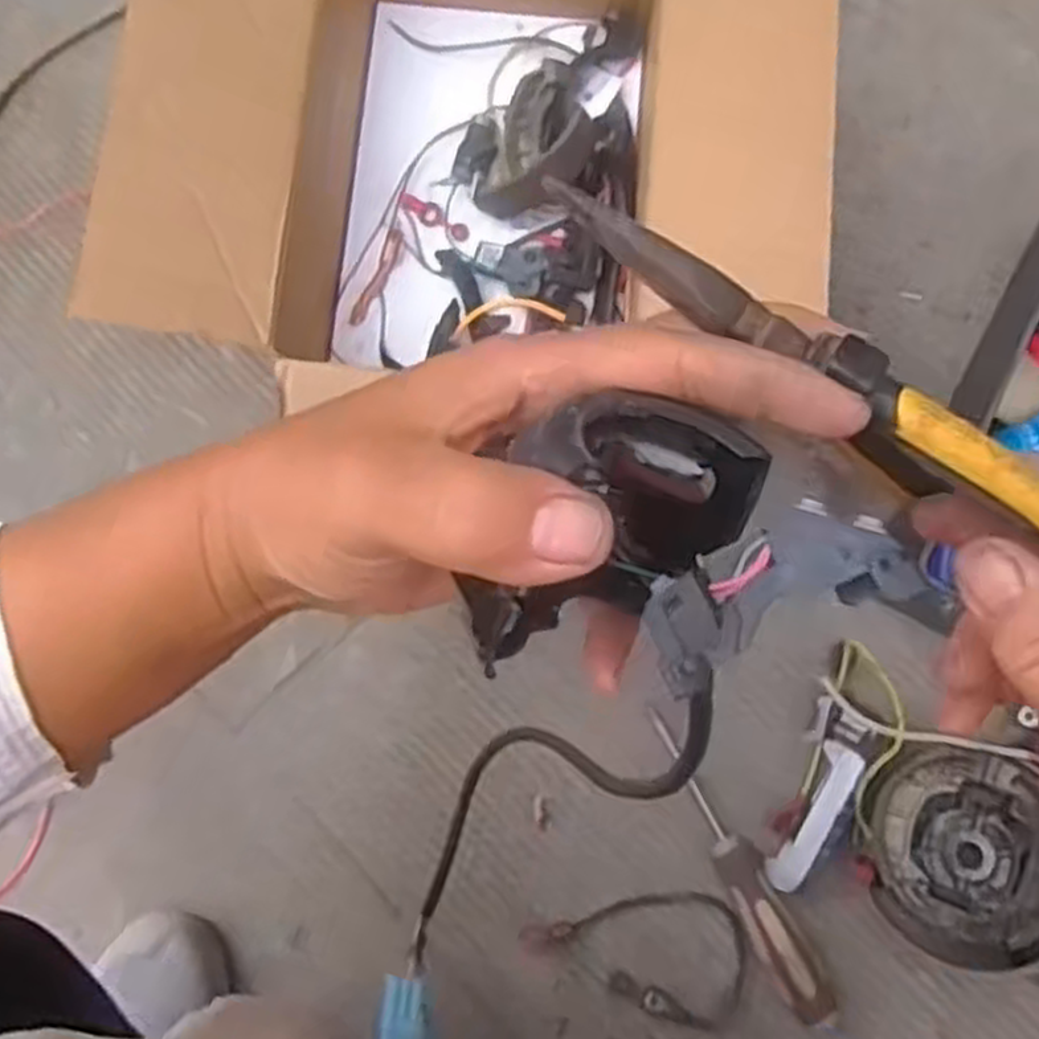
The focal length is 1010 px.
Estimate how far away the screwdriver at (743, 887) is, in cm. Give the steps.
Edges: (651, 714), (833, 1024)
True span across the view ≈ 21.8 cm
Span in the image = √((833 - 651)² + (1024 - 714)²) = 359 px
Depth = focal length · true span / span in the image = 1010 · 21.8 / 359 = 61.3 cm
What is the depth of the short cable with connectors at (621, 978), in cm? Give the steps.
Edges: (555, 920), (730, 1023)
True span across the view ≈ 12.3 cm
Span in the image = √((730 - 555)² + (1023 - 920)²) = 203 px
Depth = focal length · true span / span in the image = 1010 · 12.3 / 203 = 61.2 cm
